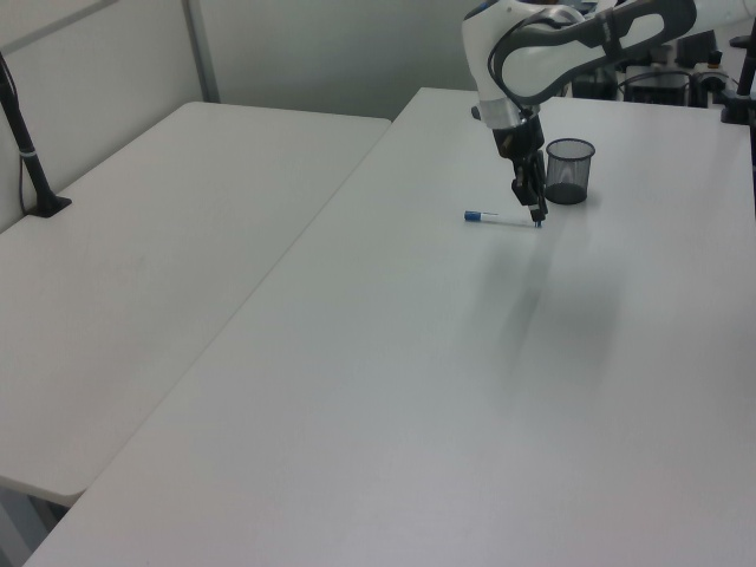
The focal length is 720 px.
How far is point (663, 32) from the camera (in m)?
0.874
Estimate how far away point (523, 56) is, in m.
0.941
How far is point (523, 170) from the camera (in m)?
1.136
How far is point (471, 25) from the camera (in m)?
1.043
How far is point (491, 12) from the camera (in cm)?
102.7
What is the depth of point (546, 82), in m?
0.950
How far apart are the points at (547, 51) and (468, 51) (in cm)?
17.1
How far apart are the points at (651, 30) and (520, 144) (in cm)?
28.4
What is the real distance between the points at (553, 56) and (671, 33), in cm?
14.1
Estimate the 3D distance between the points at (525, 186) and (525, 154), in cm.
5.0
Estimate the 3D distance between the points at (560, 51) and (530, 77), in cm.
4.9
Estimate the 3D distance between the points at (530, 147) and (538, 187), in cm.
7.4
